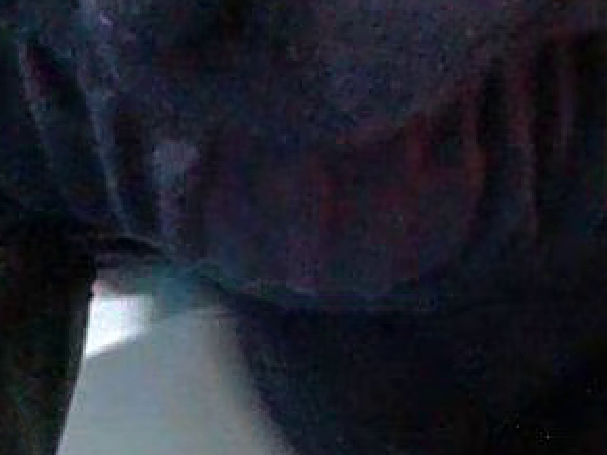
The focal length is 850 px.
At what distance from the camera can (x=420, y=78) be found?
0.063m

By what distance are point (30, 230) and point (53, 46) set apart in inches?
0.81

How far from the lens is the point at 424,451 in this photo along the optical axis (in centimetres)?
11.8

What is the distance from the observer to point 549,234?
85mm

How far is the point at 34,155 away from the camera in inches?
3.18

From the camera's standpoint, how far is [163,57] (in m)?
0.068

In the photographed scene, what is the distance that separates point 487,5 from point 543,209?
0.026 m

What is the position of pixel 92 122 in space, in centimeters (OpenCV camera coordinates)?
(-1.9, -0.9, 7.6)

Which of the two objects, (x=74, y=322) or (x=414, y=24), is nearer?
(x=414, y=24)

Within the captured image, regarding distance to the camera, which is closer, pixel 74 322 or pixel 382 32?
pixel 382 32

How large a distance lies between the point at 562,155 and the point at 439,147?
0.044 ft

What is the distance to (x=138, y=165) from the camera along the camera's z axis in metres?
0.077

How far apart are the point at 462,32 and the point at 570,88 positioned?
0.018 metres

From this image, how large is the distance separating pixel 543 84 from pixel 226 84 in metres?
0.027

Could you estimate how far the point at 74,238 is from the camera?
8.8 centimetres

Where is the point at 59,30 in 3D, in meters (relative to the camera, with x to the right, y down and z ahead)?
(-0.021, -0.017, 0.073)

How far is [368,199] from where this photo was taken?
74mm

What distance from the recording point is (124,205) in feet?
0.264

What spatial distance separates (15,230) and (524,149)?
50 mm

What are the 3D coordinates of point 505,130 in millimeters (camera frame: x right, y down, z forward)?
(17, -8, 73)
